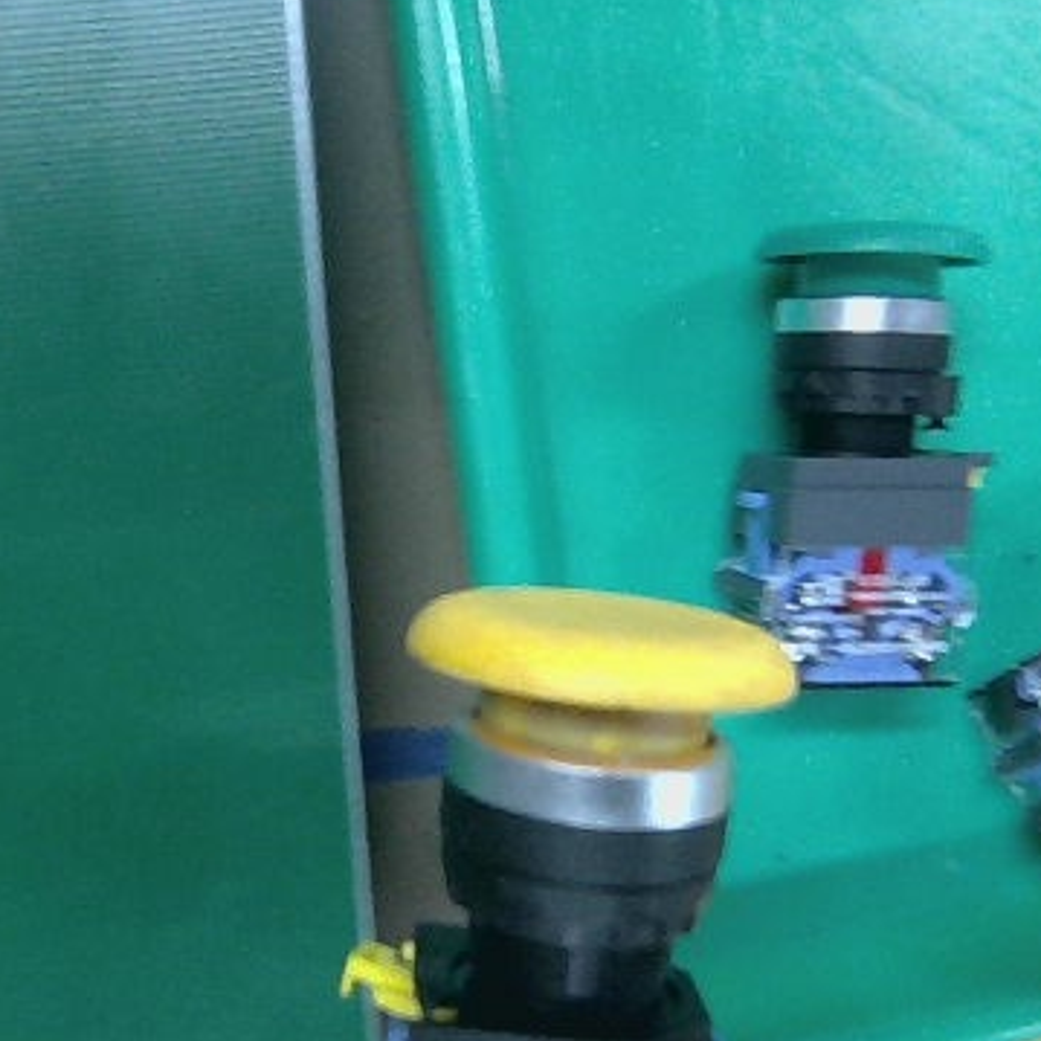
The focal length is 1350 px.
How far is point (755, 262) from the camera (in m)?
0.245
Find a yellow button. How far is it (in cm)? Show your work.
Location: (529, 642)
Opposite edges: (409, 626), (791, 674)
Apparent size = sqrt((791 - 409)^2 + (674 - 626)^2) = 385 px
Real size: about 4.1 cm
Depth = focal length * real size / apparent size = 1350 * 4.1 / 385 = 14.4 cm
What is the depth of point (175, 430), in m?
0.171
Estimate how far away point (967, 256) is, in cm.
21.9
